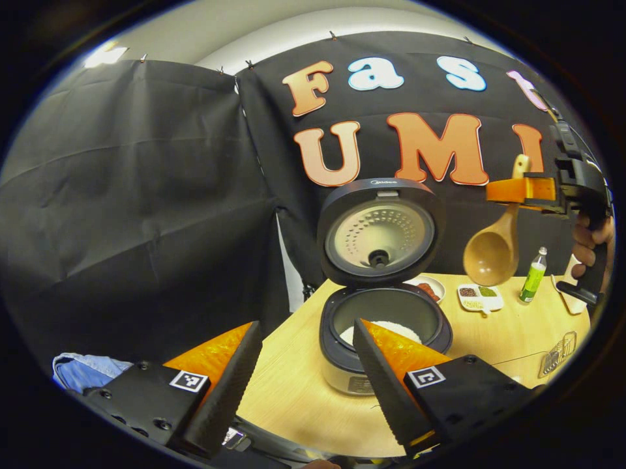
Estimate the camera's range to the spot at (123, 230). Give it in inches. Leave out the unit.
16.9
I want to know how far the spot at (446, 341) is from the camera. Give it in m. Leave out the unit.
0.231
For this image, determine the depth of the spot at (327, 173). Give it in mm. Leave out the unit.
925
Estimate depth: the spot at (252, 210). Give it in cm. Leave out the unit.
100.3
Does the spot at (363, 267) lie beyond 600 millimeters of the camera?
no
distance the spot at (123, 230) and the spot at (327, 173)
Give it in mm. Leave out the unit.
854
